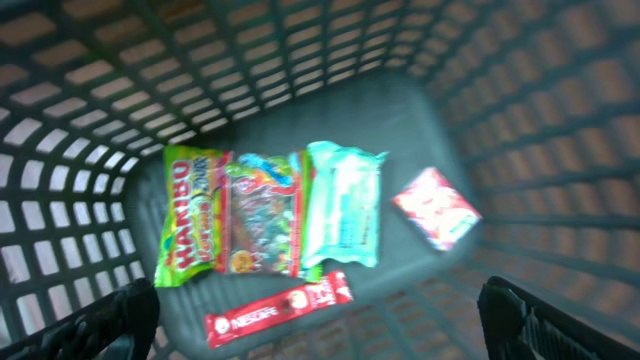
lens-to-surface at (527, 48) distance (cm): 21.3
3D dist the surface at (38, 47) to the surface at (602, 266) (cm): 35.3
distance the surface at (286, 18) to the surface at (134, 51) (cm): 10.2
the surface at (280, 30) / the surface at (527, 48) distance (cm): 17.0
estimated depth of the surface at (38, 47) (cm): 17.2
